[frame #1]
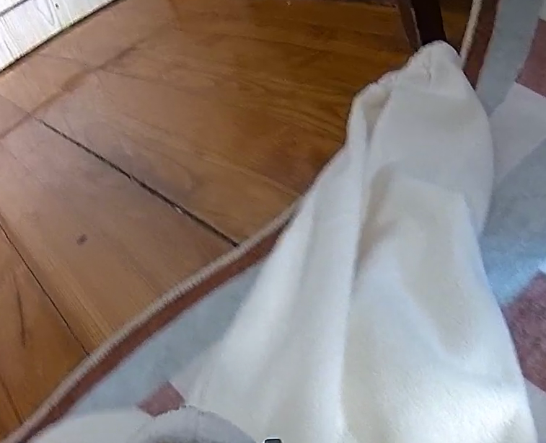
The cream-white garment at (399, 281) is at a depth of 26.1 centimeters.
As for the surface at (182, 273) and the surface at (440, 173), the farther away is the surface at (182, 273).
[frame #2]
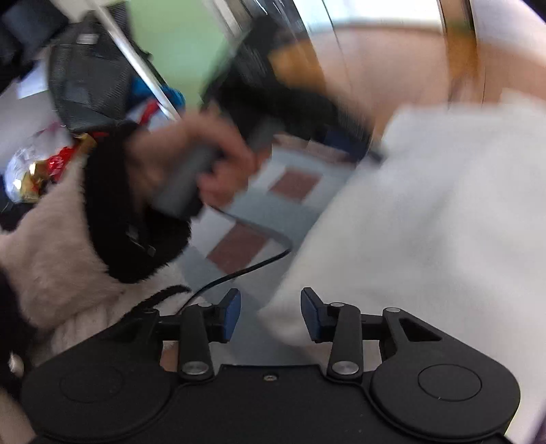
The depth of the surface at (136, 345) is 6.3 centimeters.
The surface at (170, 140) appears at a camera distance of 15.8 centimeters.
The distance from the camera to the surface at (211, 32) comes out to 73.3 centimeters.
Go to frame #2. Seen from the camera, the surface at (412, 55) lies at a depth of 50.3 centimeters.
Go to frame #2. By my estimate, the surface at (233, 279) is 29.5 centimeters from the camera.
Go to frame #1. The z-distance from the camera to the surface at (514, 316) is 27.1 centimeters.
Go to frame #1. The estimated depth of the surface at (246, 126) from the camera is 52.4 centimeters.
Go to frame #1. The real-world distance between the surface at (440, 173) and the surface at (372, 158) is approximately 4.9 centimeters.
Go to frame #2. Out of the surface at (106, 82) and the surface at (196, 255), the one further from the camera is the surface at (106, 82).
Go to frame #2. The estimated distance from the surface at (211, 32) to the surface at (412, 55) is 73.4 centimeters.
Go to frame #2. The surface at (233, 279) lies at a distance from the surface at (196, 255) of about 8.6 centimeters.
